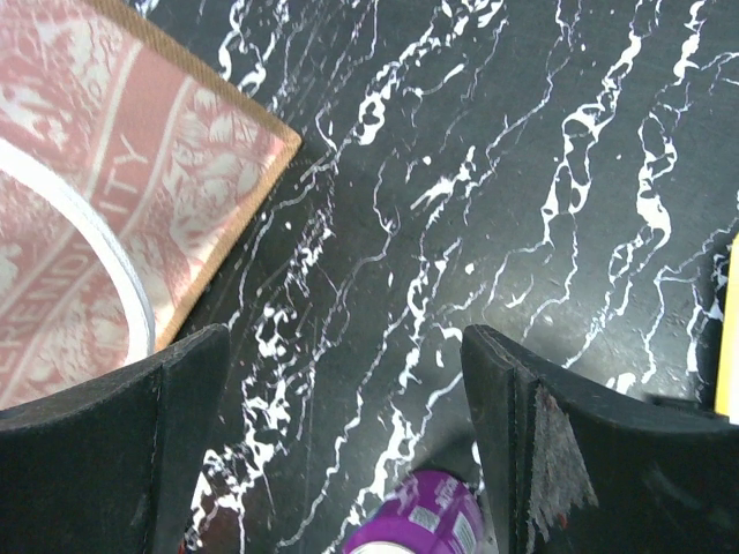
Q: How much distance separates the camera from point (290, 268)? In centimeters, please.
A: It's 37.7 centimeters away.
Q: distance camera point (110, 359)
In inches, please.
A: Depth: 14.9 inches.
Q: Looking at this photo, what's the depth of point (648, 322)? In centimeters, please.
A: That's 28.3 centimeters.
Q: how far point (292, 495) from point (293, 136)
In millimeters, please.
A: Approximately 291 millimeters.
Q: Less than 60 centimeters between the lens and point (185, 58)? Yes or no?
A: Yes
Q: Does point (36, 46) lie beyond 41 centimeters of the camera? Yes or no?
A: No
